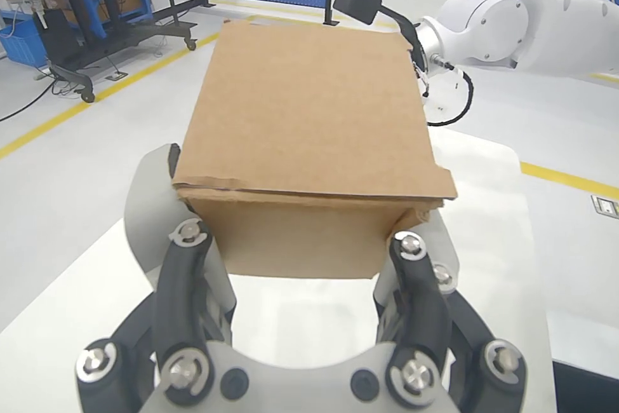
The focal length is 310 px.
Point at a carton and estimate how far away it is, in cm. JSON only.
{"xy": [309, 128], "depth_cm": 10.0}
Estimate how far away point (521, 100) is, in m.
2.018
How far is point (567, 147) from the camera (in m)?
1.622
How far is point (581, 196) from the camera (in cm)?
134.2
